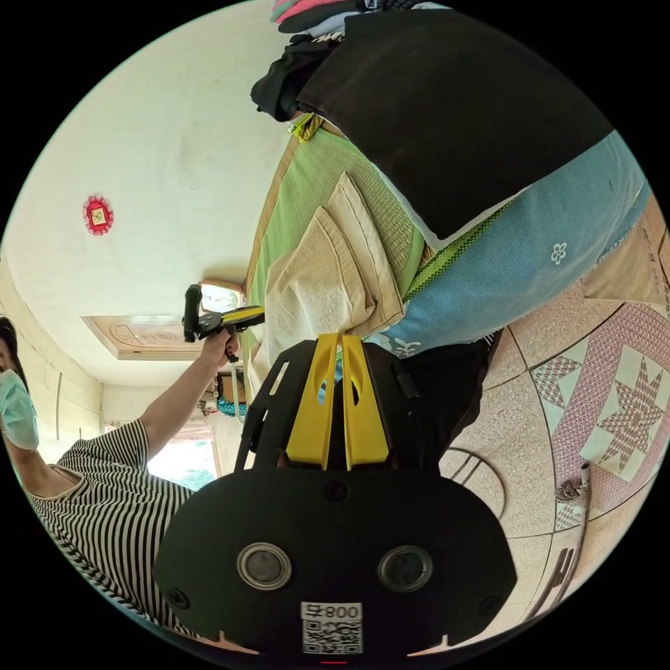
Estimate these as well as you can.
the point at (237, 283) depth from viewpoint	49.1 inches
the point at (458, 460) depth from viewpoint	21.4 inches
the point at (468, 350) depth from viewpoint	13.4 inches
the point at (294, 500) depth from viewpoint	1.6 inches
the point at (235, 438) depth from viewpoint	98.4 inches
